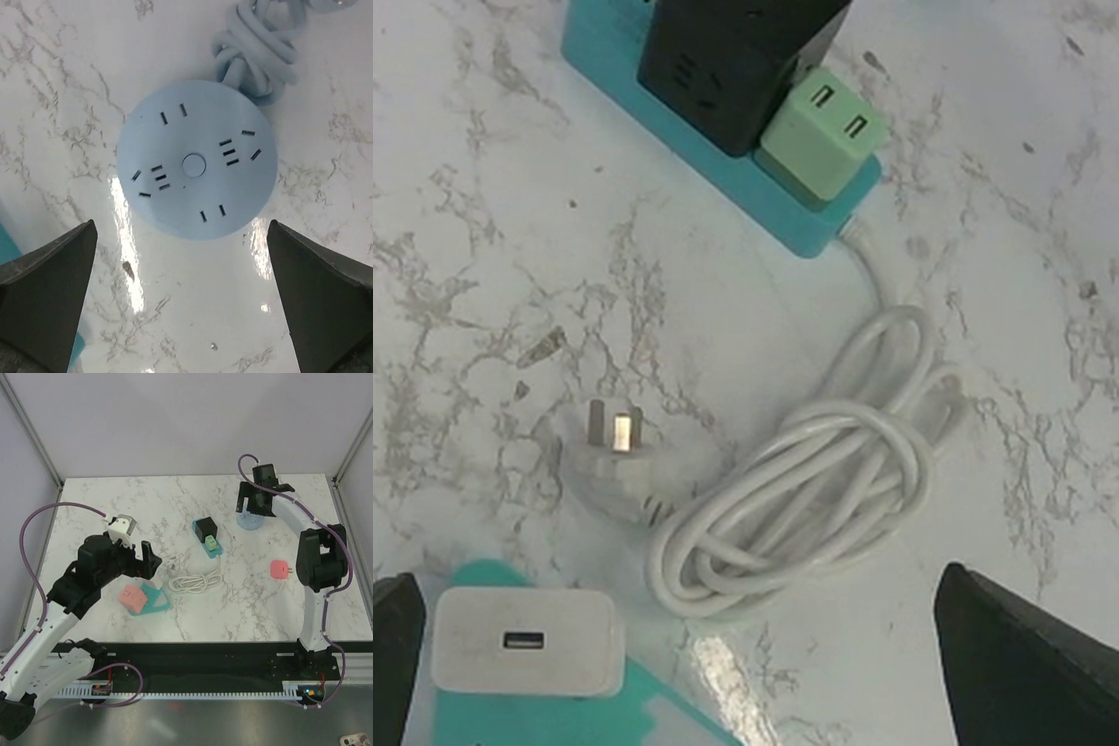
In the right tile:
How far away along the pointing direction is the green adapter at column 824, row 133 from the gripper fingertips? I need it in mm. 256 mm in the pointing direction.
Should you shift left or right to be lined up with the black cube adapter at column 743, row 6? Should be right.
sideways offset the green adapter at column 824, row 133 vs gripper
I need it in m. Around 0.057 m to the right.
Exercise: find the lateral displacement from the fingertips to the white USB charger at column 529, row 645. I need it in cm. Estimate: 4.5 cm to the left.
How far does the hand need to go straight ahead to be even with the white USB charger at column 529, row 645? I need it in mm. 55 mm.
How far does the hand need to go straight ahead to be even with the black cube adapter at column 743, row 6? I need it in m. The black cube adapter at column 743, row 6: 0.279 m.
